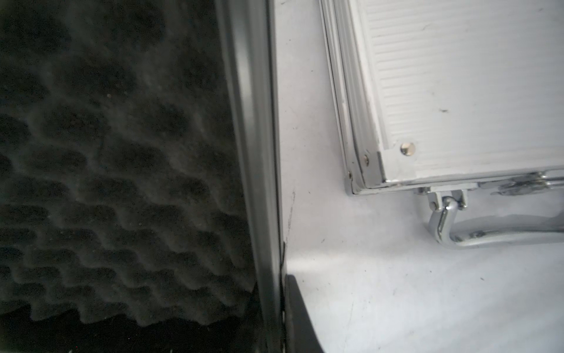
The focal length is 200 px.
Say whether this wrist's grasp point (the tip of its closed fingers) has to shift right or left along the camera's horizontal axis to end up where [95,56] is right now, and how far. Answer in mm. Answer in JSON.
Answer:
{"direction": "left", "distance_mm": 54}

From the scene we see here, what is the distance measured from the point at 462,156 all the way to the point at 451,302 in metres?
0.105

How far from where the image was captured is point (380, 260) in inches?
5.83

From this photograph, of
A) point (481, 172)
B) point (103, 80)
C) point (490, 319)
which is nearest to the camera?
point (103, 80)

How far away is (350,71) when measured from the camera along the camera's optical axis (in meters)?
0.126

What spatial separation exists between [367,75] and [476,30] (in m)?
0.063

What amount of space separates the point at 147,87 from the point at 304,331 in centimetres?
8.6

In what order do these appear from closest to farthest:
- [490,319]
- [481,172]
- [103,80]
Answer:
[103,80]
[481,172]
[490,319]

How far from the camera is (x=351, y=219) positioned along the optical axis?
157 mm

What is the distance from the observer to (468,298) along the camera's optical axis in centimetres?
13.7

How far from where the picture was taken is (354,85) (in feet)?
0.399

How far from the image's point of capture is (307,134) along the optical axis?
176mm

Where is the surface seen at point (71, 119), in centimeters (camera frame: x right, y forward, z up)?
(-6.9, 6.7, 1.8)

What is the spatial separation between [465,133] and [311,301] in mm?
137

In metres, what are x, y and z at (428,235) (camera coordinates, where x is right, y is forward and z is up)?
(0.114, 0.148, -0.042)

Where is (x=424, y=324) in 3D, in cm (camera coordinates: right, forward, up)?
(10.4, 13.7, -9.6)

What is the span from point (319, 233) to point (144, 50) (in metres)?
0.145

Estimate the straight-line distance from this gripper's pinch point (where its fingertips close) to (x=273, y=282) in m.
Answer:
0.034

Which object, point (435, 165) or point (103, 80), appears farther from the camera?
point (435, 165)

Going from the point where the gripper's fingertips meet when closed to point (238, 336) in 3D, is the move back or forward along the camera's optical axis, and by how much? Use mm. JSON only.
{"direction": "back", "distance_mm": 33}

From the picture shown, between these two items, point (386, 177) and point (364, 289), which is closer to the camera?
point (386, 177)

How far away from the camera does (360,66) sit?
11.3 cm

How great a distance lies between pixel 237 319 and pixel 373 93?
0.151m

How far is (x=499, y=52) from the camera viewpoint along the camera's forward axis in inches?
4.14

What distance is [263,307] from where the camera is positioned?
69 millimetres

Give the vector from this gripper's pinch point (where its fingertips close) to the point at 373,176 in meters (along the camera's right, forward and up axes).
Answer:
(0.054, 0.015, 0.050)

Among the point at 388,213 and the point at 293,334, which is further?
the point at 388,213
